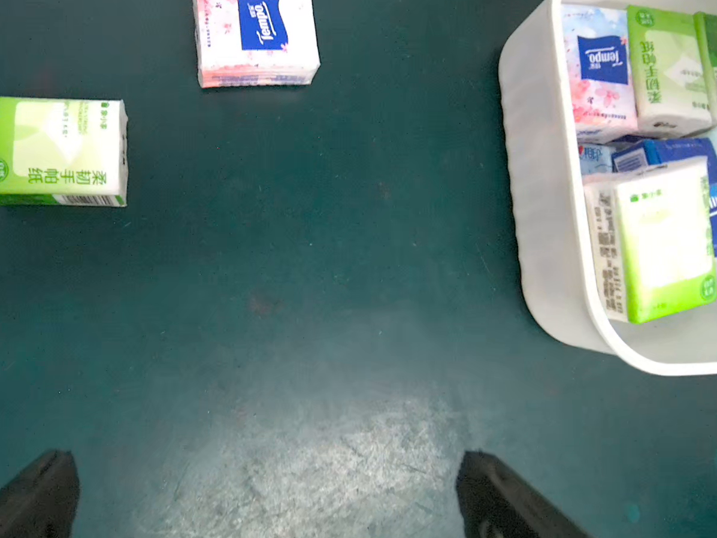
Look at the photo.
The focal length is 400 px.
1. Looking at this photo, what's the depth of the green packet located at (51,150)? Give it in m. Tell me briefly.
That's 0.18m.
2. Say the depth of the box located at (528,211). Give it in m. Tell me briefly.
Approximately 0.30m.
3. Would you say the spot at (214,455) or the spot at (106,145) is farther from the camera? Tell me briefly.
The spot at (214,455) is the farther one.
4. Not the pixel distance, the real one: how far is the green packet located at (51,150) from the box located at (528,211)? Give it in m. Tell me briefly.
My estimate is 0.29m.
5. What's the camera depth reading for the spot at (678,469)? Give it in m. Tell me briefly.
0.34m or so.
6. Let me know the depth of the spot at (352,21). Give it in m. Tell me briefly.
Roughly 0.28m from the viewpoint.
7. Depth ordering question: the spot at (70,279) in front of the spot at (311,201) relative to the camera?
yes
